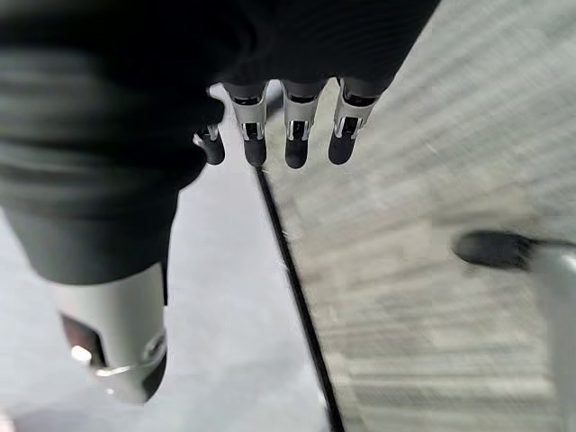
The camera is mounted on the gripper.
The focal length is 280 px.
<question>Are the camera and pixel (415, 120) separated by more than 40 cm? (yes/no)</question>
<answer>Yes.</answer>
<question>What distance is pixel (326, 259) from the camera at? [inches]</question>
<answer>Looks like 30 in.</answer>
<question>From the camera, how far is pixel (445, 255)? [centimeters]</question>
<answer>I'd say 60 cm.</answer>
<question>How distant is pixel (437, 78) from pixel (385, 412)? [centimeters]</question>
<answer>It's about 76 cm.</answer>
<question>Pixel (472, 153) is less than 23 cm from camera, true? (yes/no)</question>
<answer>No.</answer>
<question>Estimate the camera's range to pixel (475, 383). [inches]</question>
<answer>22 in.</answer>
